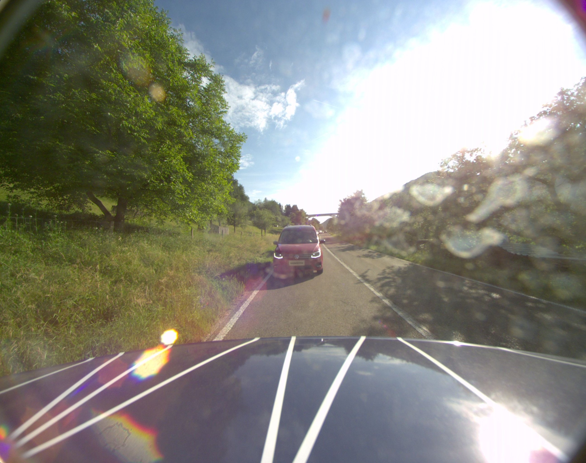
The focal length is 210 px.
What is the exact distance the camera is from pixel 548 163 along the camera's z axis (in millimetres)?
7394

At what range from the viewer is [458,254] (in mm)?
10230

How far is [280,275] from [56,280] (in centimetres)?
558

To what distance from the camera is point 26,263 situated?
4488 millimetres

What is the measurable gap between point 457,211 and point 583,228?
6.02 m

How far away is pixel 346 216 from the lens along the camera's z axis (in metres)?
36.6

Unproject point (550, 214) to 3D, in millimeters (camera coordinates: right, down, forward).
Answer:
(12289, -928, 9863)

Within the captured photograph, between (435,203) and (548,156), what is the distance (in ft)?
12.2

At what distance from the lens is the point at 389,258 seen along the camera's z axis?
36.3ft

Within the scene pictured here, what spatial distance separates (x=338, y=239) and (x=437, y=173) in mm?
23309

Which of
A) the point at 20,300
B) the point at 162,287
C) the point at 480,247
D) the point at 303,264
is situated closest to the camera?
the point at 20,300

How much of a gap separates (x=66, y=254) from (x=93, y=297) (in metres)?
2.91

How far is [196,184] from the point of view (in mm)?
9791

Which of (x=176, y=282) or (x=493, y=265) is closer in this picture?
(x=176, y=282)

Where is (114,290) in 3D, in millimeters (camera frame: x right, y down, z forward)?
(-4254, 1349, 4880)

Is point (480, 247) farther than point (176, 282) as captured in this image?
Yes

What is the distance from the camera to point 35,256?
15.8 ft

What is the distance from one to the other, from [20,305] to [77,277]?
5.98 feet

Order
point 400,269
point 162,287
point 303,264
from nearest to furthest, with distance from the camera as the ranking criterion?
point 162,287
point 303,264
point 400,269

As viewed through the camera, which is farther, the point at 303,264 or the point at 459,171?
the point at 459,171

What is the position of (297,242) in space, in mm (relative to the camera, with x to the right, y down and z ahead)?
(171, 401, 9359)

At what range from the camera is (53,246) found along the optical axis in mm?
5122

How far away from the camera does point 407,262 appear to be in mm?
9747
